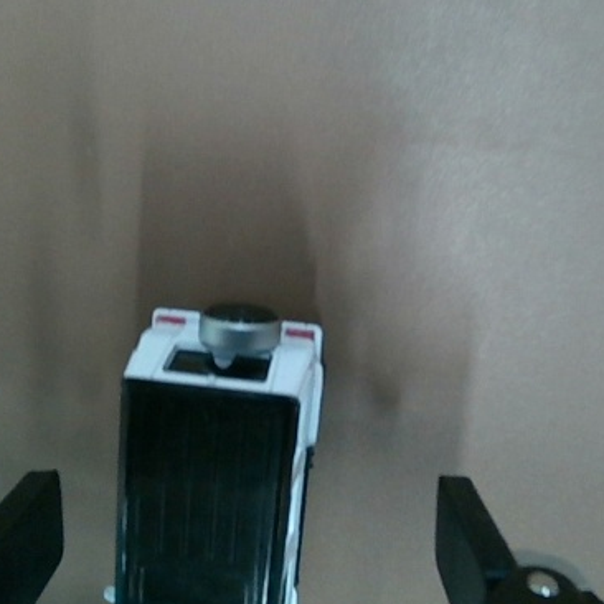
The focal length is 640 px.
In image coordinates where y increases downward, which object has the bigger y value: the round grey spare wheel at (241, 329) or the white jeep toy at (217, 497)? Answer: The white jeep toy
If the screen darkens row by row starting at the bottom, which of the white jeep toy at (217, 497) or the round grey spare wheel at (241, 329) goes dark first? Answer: The white jeep toy
